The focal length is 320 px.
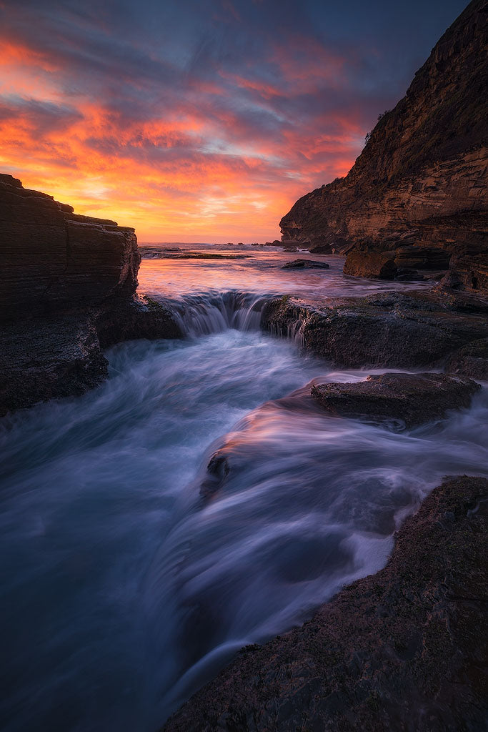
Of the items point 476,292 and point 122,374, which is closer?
point 122,374

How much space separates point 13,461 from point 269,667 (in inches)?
159

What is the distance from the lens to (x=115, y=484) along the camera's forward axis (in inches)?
142

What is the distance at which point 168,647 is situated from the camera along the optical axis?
1.86 metres

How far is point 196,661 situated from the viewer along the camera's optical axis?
1670 millimetres

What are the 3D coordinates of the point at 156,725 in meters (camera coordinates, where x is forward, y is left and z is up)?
(1.50, 0.41, -1.69)

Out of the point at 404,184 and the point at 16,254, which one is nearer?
the point at 16,254

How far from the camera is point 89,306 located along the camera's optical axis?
20.4ft

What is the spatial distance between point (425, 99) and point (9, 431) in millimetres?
22285

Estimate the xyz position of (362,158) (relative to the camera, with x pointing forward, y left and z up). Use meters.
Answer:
(26.22, -9.76, 17.09)

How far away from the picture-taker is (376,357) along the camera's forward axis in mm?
5441

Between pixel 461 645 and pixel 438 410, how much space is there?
2743mm

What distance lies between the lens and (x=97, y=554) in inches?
106

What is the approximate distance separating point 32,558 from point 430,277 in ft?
52.3

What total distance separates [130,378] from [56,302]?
182 cm

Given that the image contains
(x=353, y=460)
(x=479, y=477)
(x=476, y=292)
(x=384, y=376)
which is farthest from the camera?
(x=476, y=292)

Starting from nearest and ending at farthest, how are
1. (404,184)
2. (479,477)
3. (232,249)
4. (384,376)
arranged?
(479,477) < (384,376) < (404,184) < (232,249)

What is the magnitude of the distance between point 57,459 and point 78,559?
6.11ft

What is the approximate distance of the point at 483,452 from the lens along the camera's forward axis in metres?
3.05

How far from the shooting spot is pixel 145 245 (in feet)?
167

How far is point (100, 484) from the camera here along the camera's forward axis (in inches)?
142

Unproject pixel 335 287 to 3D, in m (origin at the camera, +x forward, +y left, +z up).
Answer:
(11.25, -3.23, 2.76)

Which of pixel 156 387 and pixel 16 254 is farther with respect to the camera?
pixel 156 387
